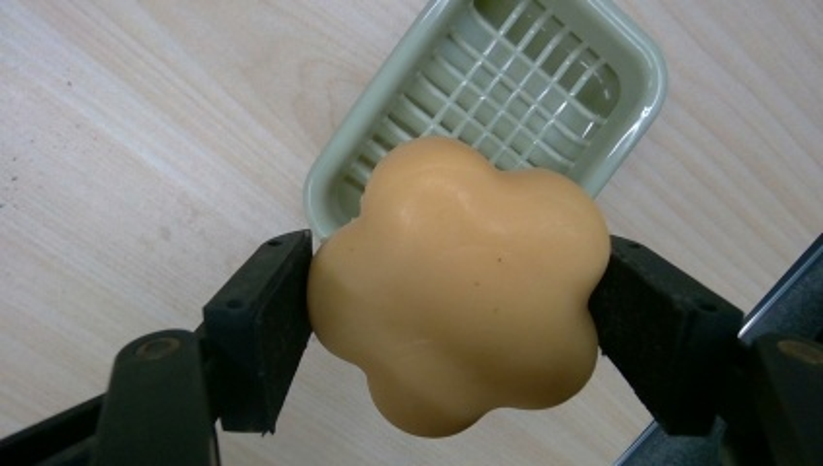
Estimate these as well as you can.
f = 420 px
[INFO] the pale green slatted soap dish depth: 16.1 cm
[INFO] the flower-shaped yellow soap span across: 5.3 cm
